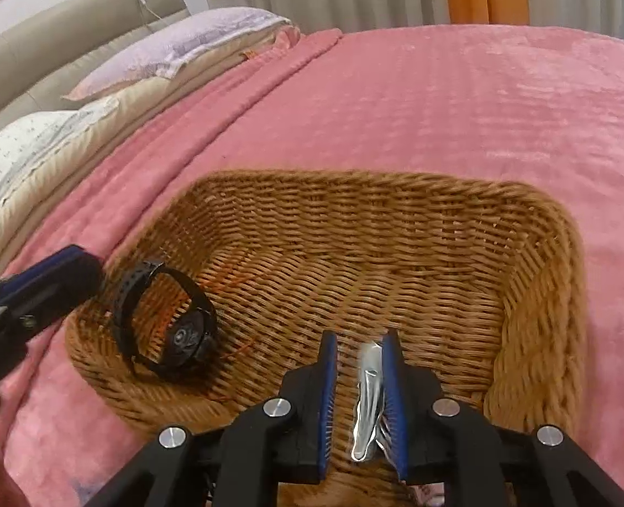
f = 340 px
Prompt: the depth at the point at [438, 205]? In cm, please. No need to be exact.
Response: 19 centimetres.

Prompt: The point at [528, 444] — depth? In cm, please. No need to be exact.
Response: It's about 6 centimetres away.

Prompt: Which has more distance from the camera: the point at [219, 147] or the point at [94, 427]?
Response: The point at [219, 147], by depth.

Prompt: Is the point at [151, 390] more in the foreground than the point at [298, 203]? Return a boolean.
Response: true

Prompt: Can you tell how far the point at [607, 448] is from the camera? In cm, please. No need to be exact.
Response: Around 10 centimetres.

